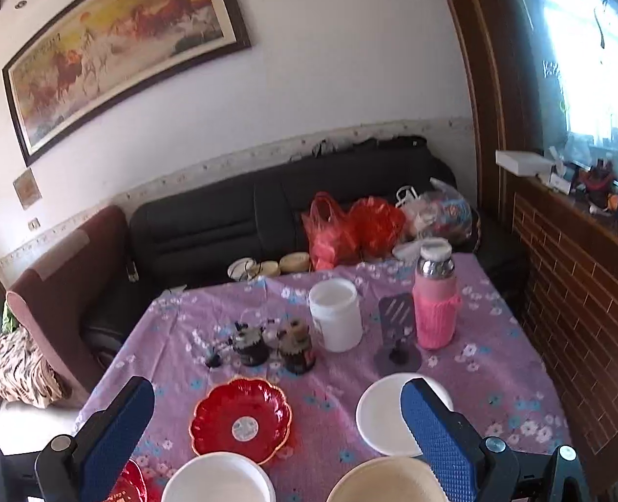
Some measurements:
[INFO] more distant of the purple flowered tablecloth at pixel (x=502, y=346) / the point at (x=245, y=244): the point at (x=245, y=244)
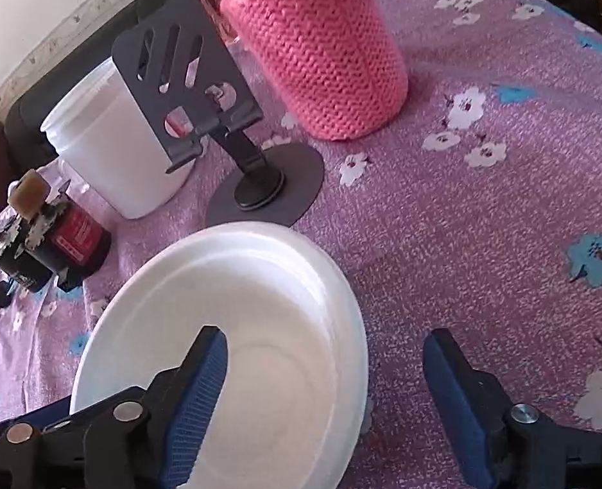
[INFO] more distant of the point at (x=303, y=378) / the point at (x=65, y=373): the point at (x=65, y=373)
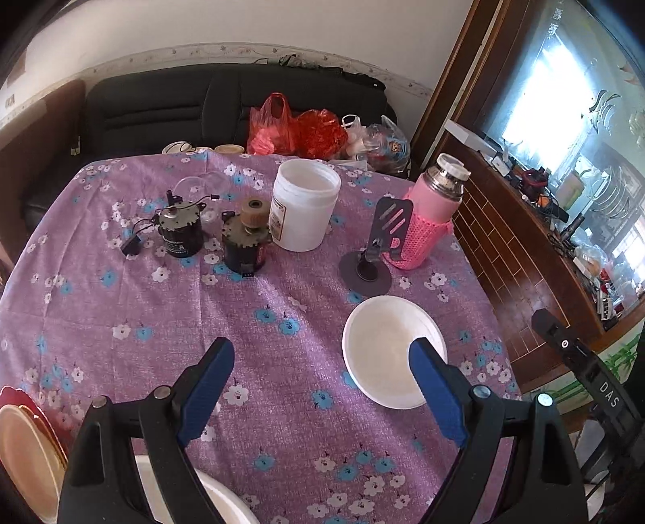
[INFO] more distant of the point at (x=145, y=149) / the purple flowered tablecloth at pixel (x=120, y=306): the point at (x=145, y=149)
